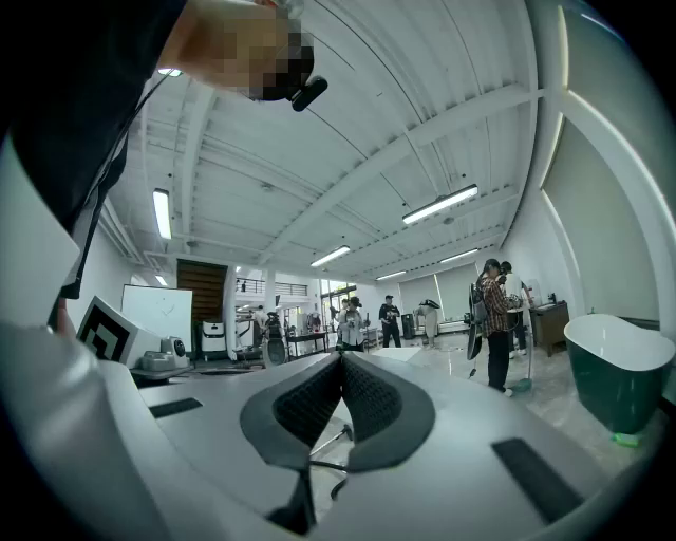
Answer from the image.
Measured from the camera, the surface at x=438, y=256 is 4.437 metres away.
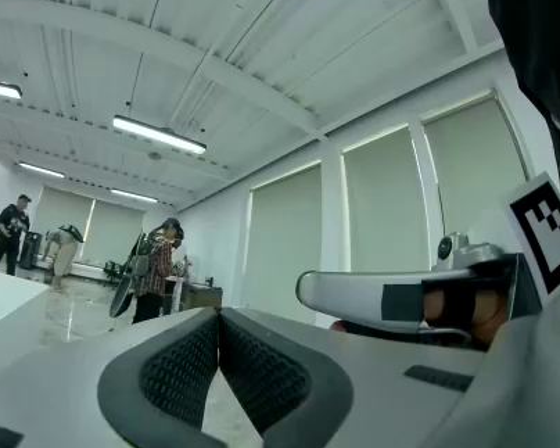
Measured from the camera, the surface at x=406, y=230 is 1.956 metres away.
